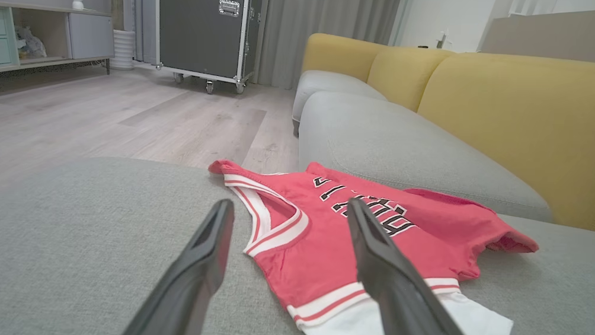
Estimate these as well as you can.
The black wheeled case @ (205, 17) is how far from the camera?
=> I'd say 2298 mm.
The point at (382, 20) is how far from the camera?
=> I'd say 3321 mm.
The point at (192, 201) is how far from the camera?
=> I'd say 332 mm.
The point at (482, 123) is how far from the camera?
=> I'd say 1073 mm.
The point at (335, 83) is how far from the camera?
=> I'd say 1986 mm.
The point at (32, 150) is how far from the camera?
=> I'd say 1080 mm.
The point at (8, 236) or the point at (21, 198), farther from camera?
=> The point at (21, 198) is the farther one.
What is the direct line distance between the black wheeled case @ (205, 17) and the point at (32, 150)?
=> 1676 mm
